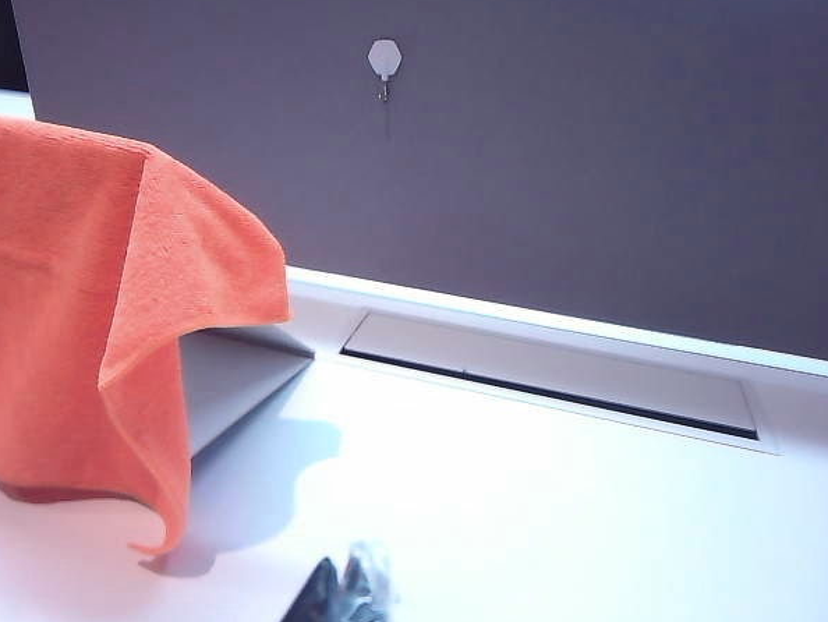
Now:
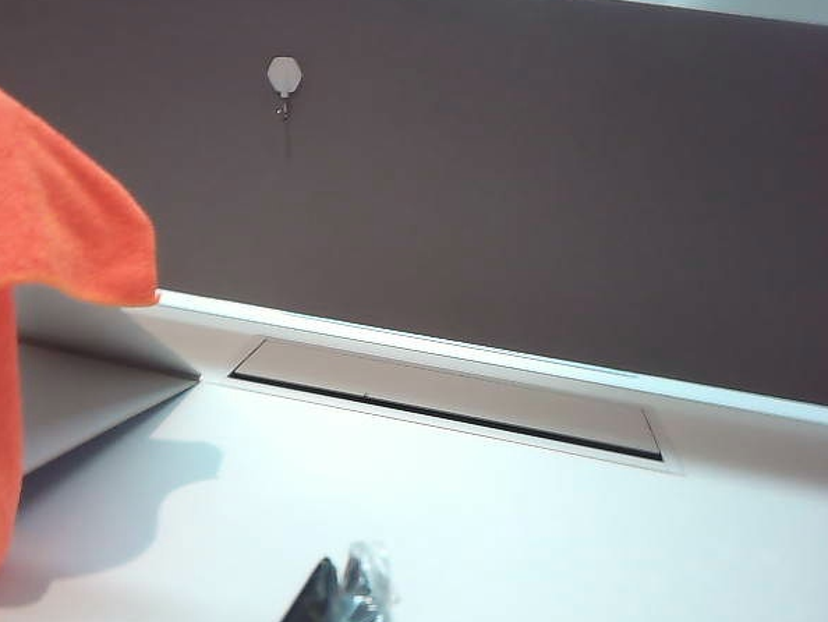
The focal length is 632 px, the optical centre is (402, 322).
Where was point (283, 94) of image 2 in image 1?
[384, 77]
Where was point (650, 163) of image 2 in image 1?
[761, 136]
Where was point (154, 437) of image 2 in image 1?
[282, 415]
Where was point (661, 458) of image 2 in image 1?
[757, 436]
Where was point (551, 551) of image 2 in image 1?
[645, 534]
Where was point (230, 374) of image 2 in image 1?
[341, 350]
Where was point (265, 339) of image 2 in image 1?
[369, 312]
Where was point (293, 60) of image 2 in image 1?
[393, 43]
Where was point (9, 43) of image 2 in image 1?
[126, 38]
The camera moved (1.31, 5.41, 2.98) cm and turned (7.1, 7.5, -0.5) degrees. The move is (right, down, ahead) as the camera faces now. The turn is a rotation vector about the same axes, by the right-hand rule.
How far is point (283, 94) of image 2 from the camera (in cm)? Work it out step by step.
Same point in image 1: (384, 77)
Lens distortion: small
Corrected for the turn = (384, 77) rotated by (-7.1, -7.5, 0.5) degrees = (304, 161)
Shift in y = 161 - 94 = 67 px
Pixels from centre = 161 - 322 = -161 px
Depth = (focal length * move down - pixels from centre * move ahead) / shift = (632 * 5.41 - (-161) * 2.98) / 67 = (3419.12 - (-479.78)) / 67 = 3898.9 / 67 = 58.2 cm
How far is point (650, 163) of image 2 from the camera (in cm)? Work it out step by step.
Same point in image 1: (761, 136)
Lens distortion: small
Corrected for the turn = (761, 136) rotated by (-7.1, -7.5, 0.5) degrees = (652, 230)
Shift in y = 230 - 163 = 67 px
Pixels from centre = 230 - 322 = -92 px
Depth = (focal length * move down - pixels from centre * move ahead) / shift = (632 * 5.41 - (-92) * 2.98) / 67 = (3419.12 - (-274.16)) / 67 = 3693.28 / 67 = 55.1 cm
